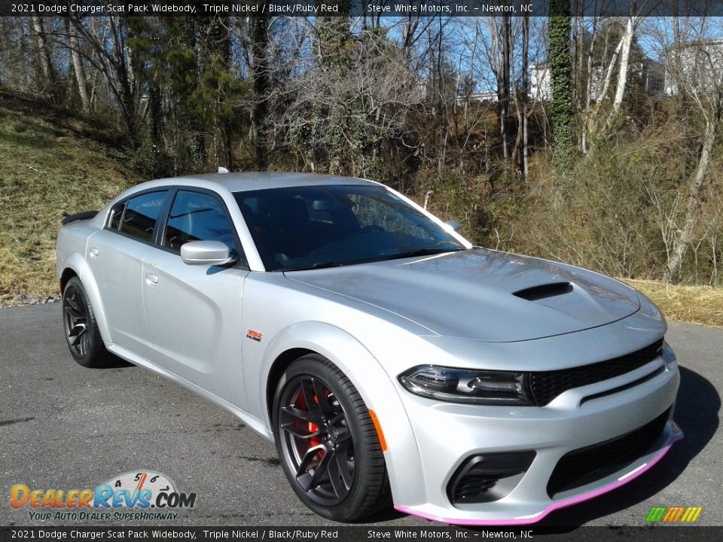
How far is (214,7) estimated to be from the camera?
20.7 m

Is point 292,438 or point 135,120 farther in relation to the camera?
point 135,120

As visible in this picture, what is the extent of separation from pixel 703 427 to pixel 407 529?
207cm

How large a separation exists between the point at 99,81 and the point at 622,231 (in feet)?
74.0

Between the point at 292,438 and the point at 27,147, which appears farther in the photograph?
the point at 27,147

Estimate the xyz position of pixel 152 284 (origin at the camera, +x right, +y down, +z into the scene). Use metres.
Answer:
(-1.30, 0.09, 4.29)

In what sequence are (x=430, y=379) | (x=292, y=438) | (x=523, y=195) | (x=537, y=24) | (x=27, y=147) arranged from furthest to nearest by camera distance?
(x=537, y=24)
(x=27, y=147)
(x=523, y=195)
(x=292, y=438)
(x=430, y=379)

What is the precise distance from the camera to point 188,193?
4.49 m

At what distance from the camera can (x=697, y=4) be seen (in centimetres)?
2119

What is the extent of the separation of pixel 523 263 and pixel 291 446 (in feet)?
5.59

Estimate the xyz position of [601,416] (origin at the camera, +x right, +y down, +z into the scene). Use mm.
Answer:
(946, 575, 2730)

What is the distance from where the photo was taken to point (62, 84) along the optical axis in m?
25.0

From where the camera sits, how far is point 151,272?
14.2 ft

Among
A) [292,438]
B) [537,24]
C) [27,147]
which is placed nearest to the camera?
[292,438]

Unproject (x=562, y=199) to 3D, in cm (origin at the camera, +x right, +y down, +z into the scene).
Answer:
(336, -119, 1159)

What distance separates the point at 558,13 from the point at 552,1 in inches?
16.3

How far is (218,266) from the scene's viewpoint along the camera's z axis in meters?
3.84

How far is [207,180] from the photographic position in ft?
14.6

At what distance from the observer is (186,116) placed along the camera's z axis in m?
22.0

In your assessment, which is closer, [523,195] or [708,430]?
[708,430]

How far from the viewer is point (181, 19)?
832 inches

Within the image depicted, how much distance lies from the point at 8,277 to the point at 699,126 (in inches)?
476

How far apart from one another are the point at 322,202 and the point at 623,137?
12041 millimetres
